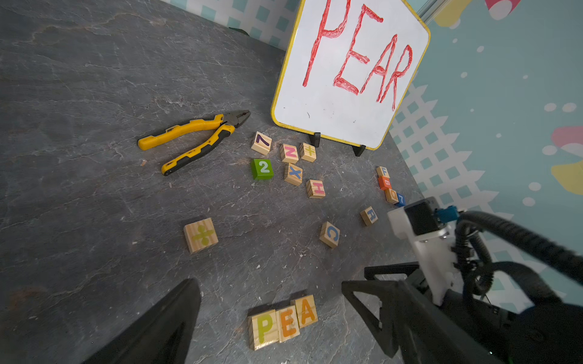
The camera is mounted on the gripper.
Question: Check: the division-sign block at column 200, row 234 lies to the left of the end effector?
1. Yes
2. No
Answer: 1

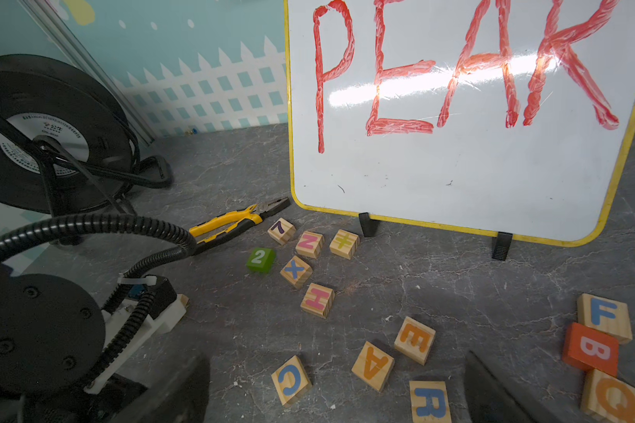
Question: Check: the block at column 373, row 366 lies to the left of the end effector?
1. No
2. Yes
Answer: 1

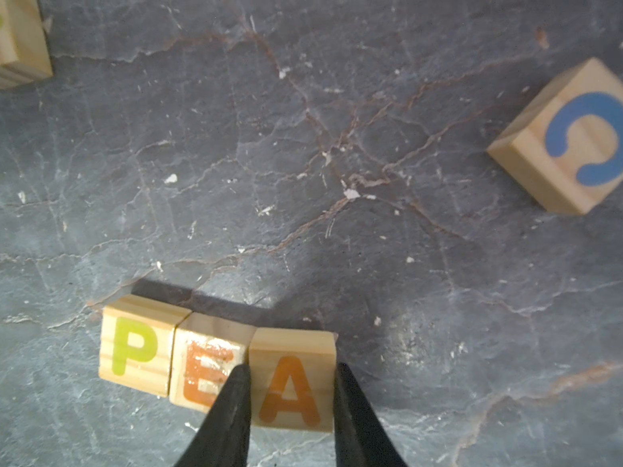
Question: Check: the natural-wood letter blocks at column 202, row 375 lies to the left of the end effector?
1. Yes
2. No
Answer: 1

